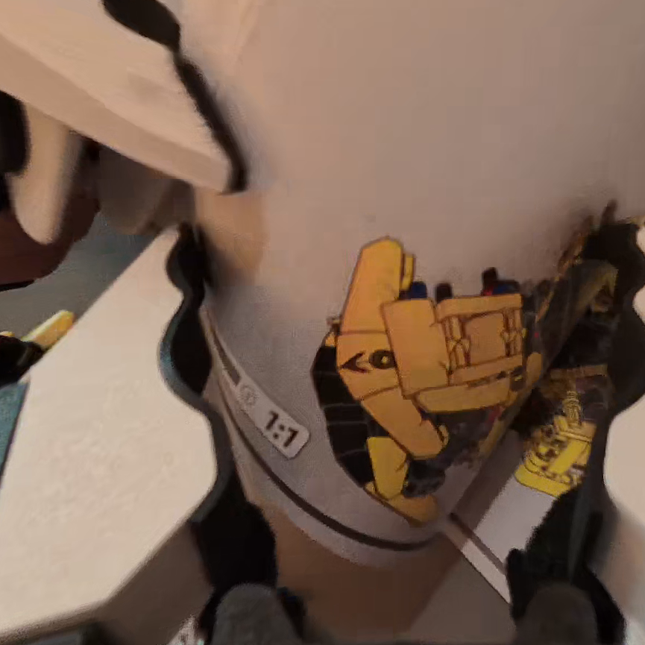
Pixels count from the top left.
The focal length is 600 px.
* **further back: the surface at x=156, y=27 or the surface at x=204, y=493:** The surface at x=156, y=27
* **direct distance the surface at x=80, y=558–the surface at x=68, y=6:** 9.7 centimeters
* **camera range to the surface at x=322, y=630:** 19.5 centimeters
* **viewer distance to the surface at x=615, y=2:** 9.6 centimeters
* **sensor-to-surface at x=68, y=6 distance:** 11.6 centimeters
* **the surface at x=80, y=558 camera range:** 7.1 centimeters
